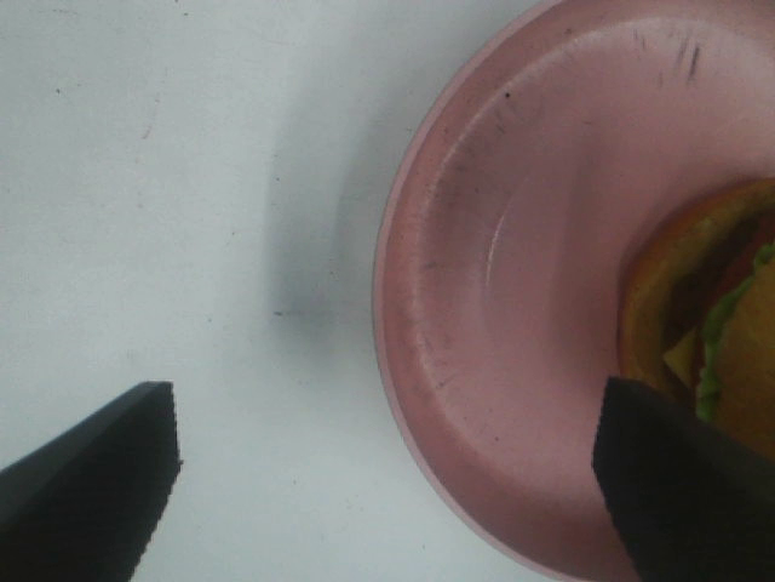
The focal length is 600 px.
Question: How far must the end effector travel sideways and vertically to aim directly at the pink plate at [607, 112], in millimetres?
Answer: 80 millimetres right; 47 millimetres up

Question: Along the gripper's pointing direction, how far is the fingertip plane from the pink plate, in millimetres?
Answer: 117 millimetres

